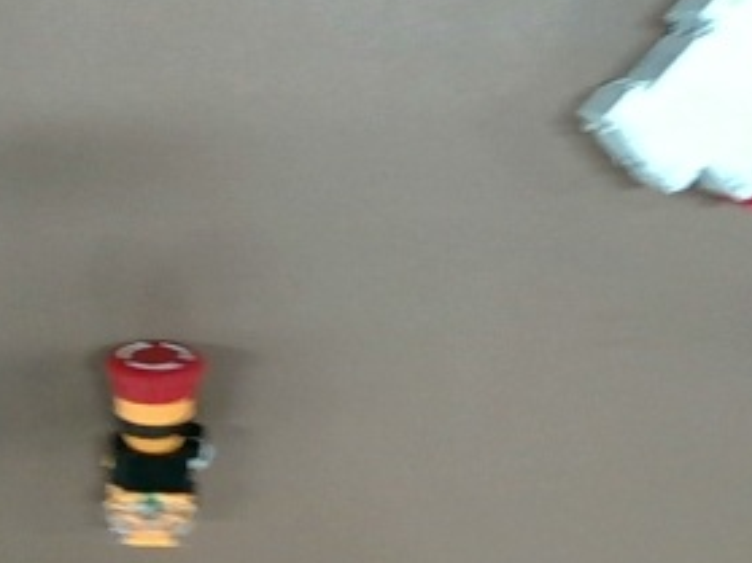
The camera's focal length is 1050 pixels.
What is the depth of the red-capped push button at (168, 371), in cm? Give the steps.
True size ≈ 3.6 cm
Edges: (109, 371), (203, 371)
Size in the image = 203 − 109 = 94 px
Distance from the camera = focal length × true size ÷ size in the image = 1050 × 3.6 ÷ 94 = 40.2 cm
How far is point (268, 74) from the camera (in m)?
0.411
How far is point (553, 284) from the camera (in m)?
0.437
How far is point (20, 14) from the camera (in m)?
0.398
